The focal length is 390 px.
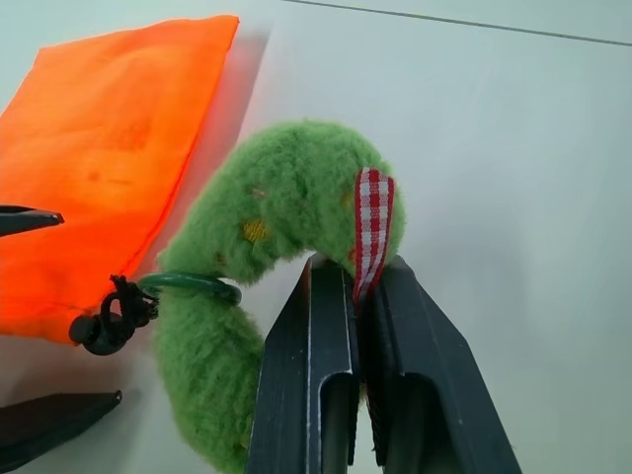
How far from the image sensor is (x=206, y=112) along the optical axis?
0.216 m

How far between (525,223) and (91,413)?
0.192 metres

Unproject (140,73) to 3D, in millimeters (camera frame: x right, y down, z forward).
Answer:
(-101, -97, 229)

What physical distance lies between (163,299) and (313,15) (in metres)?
0.237

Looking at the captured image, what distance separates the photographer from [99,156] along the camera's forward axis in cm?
20.5

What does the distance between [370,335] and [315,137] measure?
0.040 m

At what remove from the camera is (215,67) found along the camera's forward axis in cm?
22.6

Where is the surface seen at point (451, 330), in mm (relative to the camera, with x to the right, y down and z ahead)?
(24, 16, 65)

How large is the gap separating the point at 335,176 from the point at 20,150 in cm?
22.8

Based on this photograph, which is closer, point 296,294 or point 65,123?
point 296,294

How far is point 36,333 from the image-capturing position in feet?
0.518

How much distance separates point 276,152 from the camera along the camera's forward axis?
7.9cm

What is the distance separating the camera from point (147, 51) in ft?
0.774

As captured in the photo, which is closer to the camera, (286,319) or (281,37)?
(286,319)

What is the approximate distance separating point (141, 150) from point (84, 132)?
4.0 cm

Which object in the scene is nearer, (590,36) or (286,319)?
(286,319)

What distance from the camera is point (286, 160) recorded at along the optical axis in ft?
0.258

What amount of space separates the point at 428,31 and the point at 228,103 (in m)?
0.127

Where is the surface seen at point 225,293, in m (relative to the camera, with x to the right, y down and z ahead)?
(-0.019, 0.012, 0.085)

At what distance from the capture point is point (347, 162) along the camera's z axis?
2.93 inches

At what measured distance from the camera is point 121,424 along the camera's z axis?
6.29 inches
